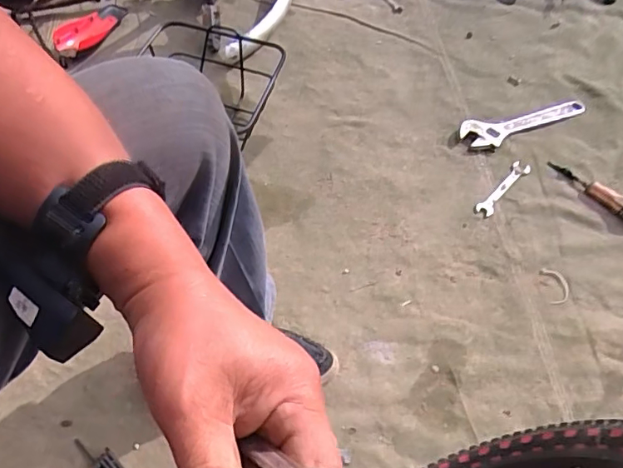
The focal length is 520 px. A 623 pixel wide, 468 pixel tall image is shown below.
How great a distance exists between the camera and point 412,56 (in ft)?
3.572

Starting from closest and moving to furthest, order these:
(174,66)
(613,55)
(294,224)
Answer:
(174,66) → (294,224) → (613,55)

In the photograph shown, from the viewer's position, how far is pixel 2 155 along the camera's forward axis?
261 millimetres

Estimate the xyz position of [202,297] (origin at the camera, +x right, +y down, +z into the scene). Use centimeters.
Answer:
(-5.2, 3.0, 23.8)

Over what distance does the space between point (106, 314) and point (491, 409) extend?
57.2cm

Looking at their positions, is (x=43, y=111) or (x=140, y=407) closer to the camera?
(x=43, y=111)

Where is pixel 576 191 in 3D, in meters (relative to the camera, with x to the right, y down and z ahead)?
(0.449, -0.074, 0.954)

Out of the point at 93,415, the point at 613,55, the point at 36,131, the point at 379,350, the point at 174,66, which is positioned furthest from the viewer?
the point at 613,55

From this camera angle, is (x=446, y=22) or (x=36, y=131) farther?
(x=446, y=22)

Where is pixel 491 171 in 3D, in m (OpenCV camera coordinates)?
(0.315, -0.112, 0.963)

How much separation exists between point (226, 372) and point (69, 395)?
1.959 ft

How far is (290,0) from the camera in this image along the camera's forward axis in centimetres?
118.5

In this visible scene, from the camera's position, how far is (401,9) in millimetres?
1160

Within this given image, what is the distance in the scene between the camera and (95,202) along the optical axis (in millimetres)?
254

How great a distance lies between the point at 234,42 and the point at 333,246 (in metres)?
0.478

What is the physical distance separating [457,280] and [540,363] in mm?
162

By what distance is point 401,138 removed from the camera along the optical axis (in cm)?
99.6

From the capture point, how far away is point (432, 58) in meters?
1.080

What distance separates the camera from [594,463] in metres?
0.505

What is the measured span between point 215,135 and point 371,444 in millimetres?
513

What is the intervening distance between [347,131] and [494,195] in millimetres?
284

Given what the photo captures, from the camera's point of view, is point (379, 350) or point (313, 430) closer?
point (313, 430)

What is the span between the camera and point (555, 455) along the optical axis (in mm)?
542
